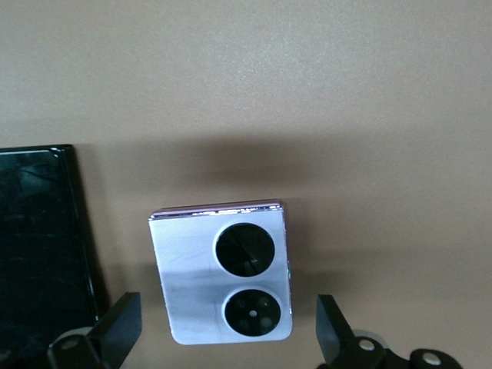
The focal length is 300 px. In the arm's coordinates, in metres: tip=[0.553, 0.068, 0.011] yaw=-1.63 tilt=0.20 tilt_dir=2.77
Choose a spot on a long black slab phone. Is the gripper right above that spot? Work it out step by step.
Long black slab phone: at (43, 247)
Where the gripper would land: (230, 295)
Offset right in the image ≈ -0.110 m
Offset up in the image ≈ 0.027 m
Image right, in the arm's axes = (cos(yaw), sin(yaw)) = (cos(-1.63), sin(-1.63)) = (-0.059, -0.998)
Image up, in the arm's axes = (-sin(yaw), cos(yaw)) = (0.998, -0.059)
Move = offset right × image right + offset up × image up = -0.110 × (-0.059, -0.998) + 0.027 × (0.998, -0.059) = (0.033, 0.108) m
Target = tip + move = (0.553, 0.068) + (0.033, 0.108) = (0.586, 0.176) m
Distance to move = √(0.033² + 0.108²) = 0.113 m
Lined up (within 0.02 m)? 0.113 ≥ 0.02, so no
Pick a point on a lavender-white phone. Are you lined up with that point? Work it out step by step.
Lavender-white phone: at (222, 280)
Where the gripper would land: (230, 295)
Offset right in the image ≈ -0.005 m
Offset up in the image ≈ 0.010 m
Image right, in the arm's axes = (cos(yaw), sin(yaw)) = (cos(-1.63), sin(-1.63)) = (-0.059, -0.998)
Image up, in the arm's axes = (-sin(yaw), cos(yaw)) = (0.998, -0.059)
Move = offset right × image right + offset up × image up = -0.005 × (-0.059, -0.998) + 0.010 × (0.998, -0.059) = (0.010, 0.004) m
Target = tip + move = (0.553, 0.068) + (0.010, 0.004) = (0.563, 0.072) m
Distance to move = √(0.010² + 0.004²) = 0.011 m
Lined up (within 0.02 m)? 0.011 < 0.02, so yes
